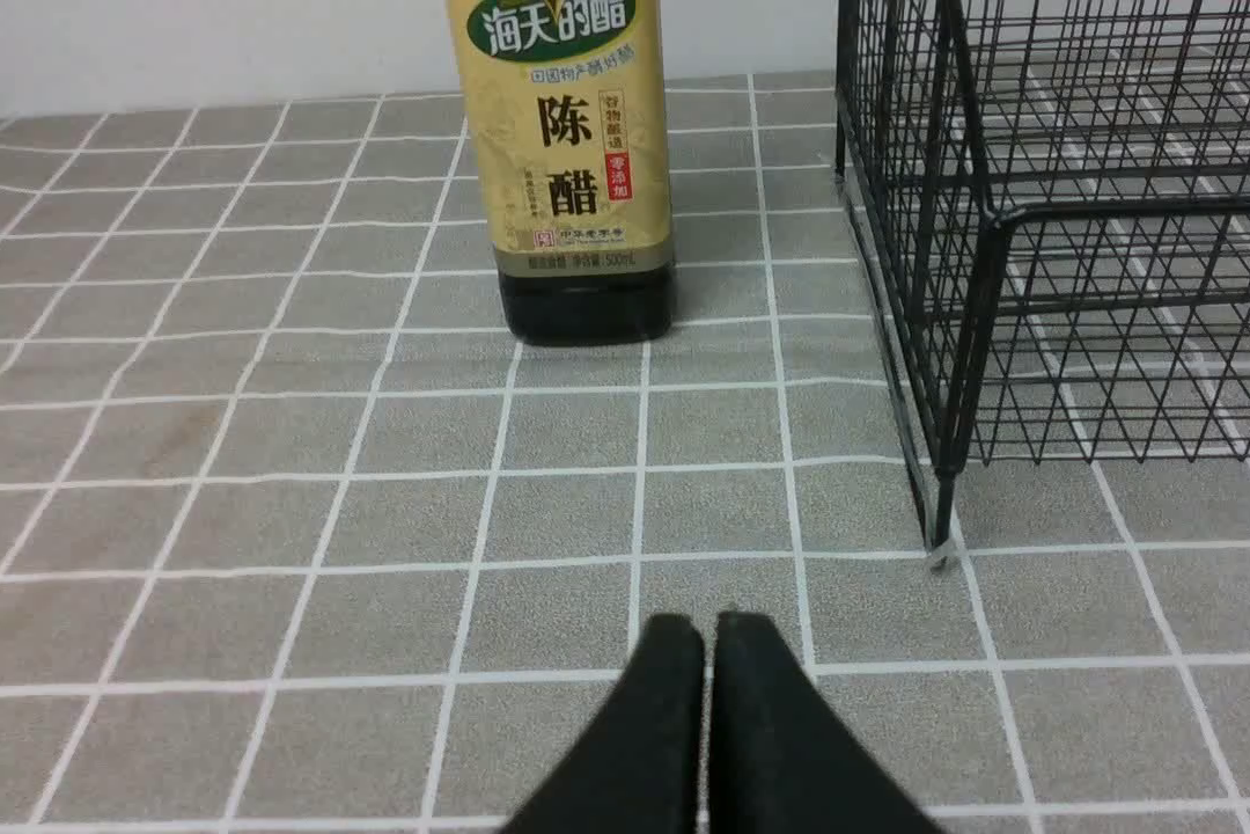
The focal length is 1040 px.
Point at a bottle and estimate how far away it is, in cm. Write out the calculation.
Position in the image: (556, 56)
Edge pixels: (479, 174), (668, 163)
Size in pixels = √((668 - 479)² + (174 - 163)²) = 189 px
Actual size ≈ 6.0 cm
Depth = focal length · actual size / size in pixels = 1040 · 6.0 / 189 = 33.0 cm
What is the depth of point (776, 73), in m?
0.562
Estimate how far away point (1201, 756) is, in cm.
25.9
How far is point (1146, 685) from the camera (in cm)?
27.4
